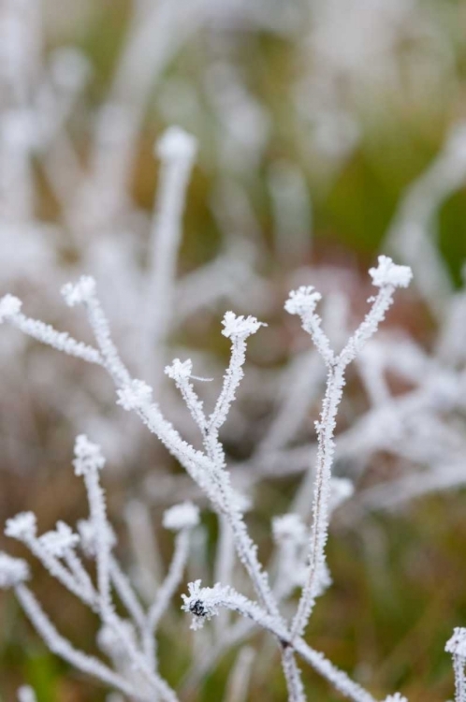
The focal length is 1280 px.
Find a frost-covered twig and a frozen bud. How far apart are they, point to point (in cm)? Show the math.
Frost-covered twig: pixel (330, 408), depth ≈ 17.4 cm
Frozen bud: pixel (203, 602), depth ≈ 17.2 cm
Gap across the image ≈ 3.1 cm
Depth gap = 17.4 - 17.2 = 0.2 cm
Distance = √(gap across the image² + depth gap²) = √(3.1² + 0.2²) = 3.1 cm
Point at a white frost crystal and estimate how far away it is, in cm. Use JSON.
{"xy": [390, 273], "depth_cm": 17.3}
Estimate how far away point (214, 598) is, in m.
0.173
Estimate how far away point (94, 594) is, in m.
0.203
